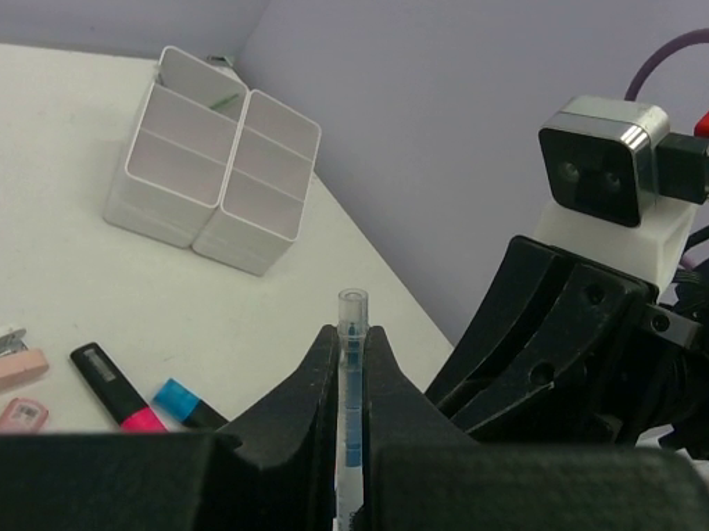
The pink eraser located at (21,416) is how far from the spot at pixel (165,97)? Give it in cm. Digits only. 33.3
Estimate the extra distance from the camera to the pink eraser located at (21,416) compared with the spot at pixel (602,327). Give it in cm. Digits only. 20.7
Estimate the camera's range to the spot at pixel (165,97). Give it in cm. Digits only. 56.4
Measure the spot at pixel (602,327) to the spot at pixel (640,338), straight line. Give it in cm. Digits only. 2.4
